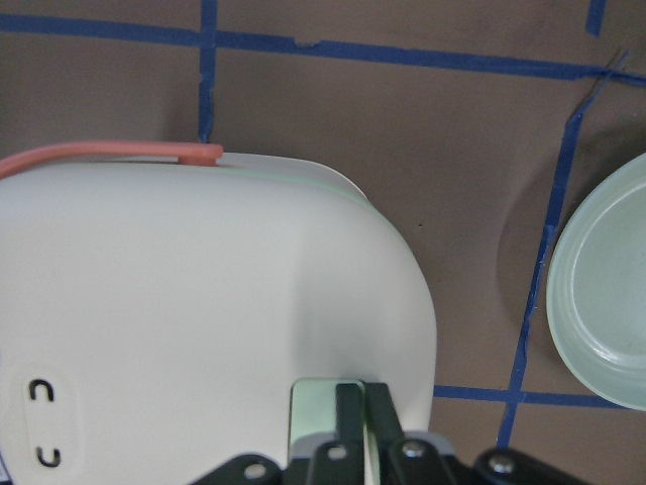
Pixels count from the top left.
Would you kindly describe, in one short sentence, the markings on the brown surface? Strips of blue tape cross it in a rough grid.
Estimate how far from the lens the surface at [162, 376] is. 0.160 meters
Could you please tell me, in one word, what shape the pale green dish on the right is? Round
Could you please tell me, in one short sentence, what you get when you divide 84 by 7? Dividing 84 by 7 gives 12.
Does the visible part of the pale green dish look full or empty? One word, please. Empty
